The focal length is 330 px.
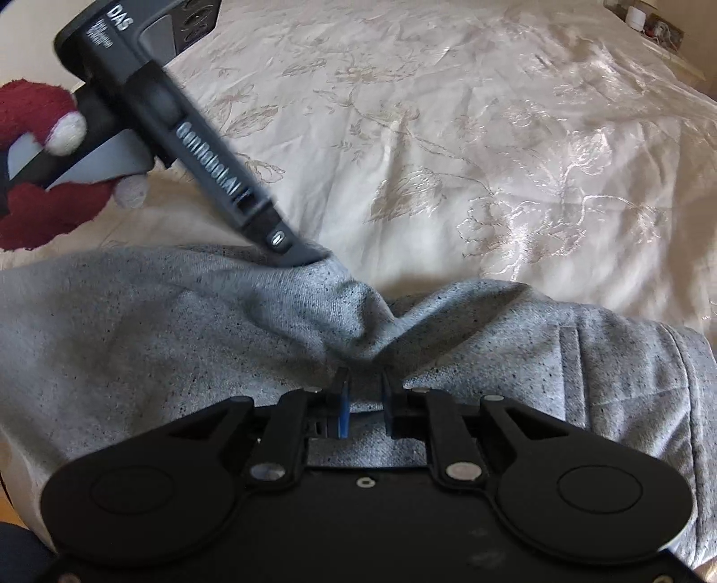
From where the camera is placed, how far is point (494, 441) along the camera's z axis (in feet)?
0.24

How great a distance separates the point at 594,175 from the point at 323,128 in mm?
244

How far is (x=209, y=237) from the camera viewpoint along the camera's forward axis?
218 mm

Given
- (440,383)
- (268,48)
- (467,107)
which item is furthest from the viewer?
(268,48)

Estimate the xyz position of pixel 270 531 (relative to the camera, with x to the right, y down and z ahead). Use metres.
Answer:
(-0.015, 0.036, 0.042)

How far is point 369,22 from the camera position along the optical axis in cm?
41.4

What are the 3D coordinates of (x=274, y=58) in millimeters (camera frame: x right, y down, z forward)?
(-126, -342, 369)

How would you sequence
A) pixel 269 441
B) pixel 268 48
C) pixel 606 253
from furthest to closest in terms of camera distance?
pixel 268 48, pixel 606 253, pixel 269 441

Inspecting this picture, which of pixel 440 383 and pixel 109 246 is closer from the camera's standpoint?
pixel 440 383

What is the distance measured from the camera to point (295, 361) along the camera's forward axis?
16.3cm

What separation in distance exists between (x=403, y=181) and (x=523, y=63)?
311 mm

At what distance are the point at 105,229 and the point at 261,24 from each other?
1.798 ft

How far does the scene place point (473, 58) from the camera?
32.2cm

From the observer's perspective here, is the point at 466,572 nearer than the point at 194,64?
Yes

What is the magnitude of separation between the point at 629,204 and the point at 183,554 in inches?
13.28

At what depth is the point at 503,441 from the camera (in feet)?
0.22

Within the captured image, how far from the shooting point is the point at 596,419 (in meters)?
0.14

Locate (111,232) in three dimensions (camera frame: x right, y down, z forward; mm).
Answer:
(-235, -63, 242)

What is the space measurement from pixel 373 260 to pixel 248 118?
0.22 m

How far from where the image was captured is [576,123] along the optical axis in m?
0.26

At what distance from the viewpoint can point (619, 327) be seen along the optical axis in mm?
162

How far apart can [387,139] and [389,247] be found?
0.10 metres
